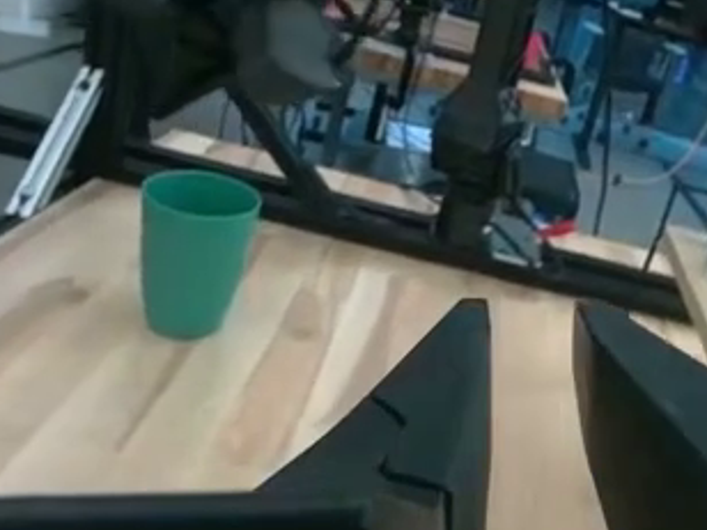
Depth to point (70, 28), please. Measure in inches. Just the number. 165.8
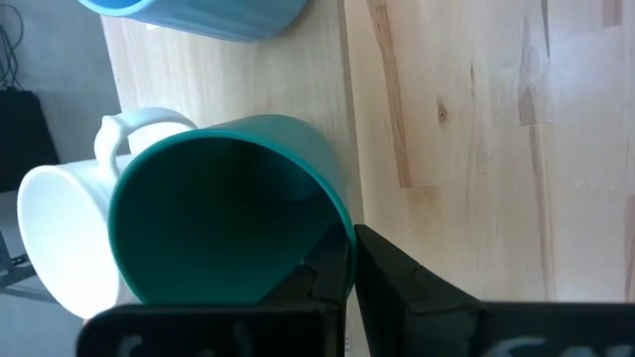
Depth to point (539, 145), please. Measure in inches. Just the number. 10.6
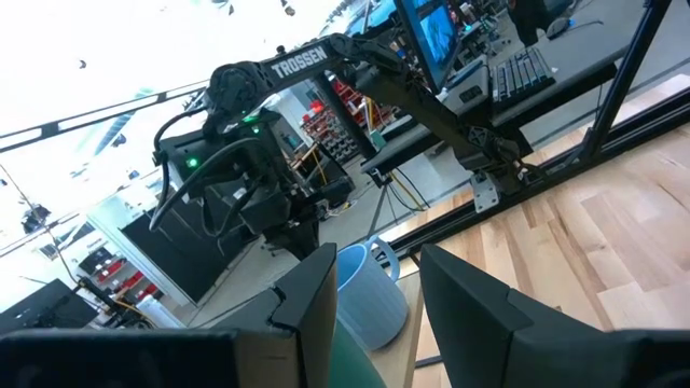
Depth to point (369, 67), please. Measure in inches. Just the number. 22.2
